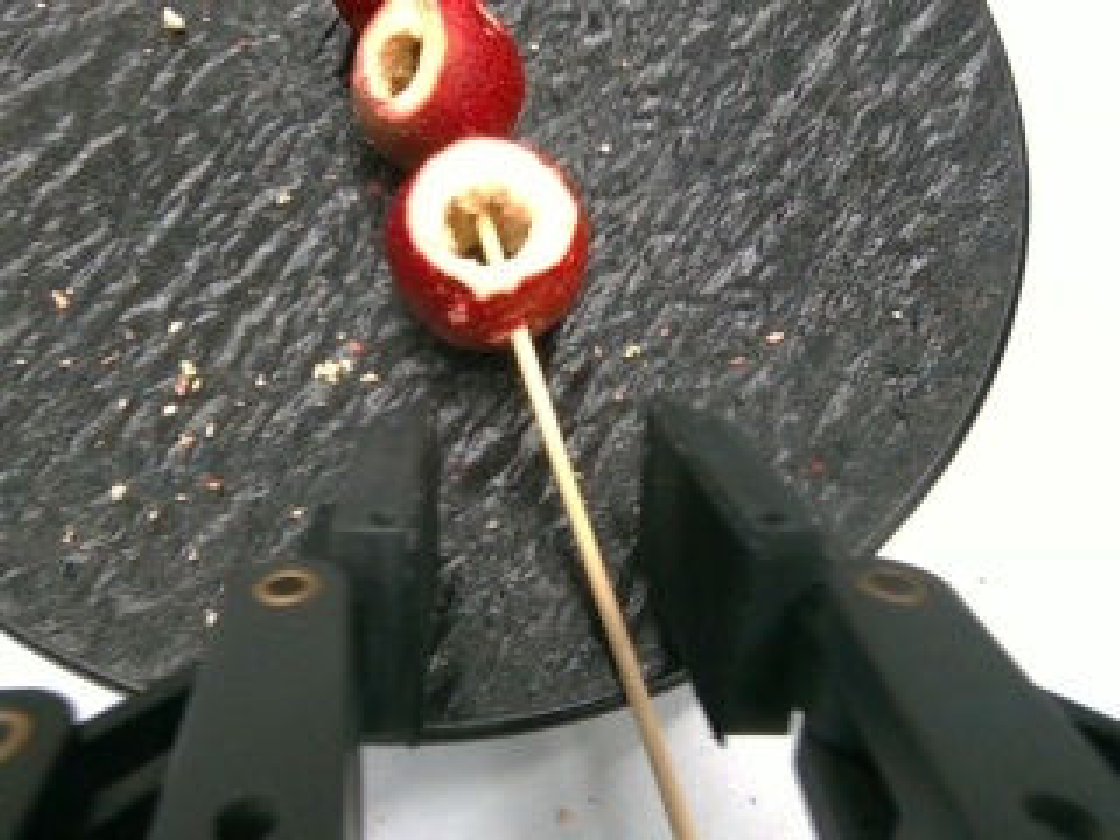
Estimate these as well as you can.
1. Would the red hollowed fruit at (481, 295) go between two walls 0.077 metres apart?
Yes
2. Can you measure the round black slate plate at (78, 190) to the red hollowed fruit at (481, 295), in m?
~0.076 metres
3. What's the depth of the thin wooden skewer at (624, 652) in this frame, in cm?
~10.1 centimetres
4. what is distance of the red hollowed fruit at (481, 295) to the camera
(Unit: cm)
~11.2 centimetres
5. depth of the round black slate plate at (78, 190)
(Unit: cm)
~13.2 centimetres
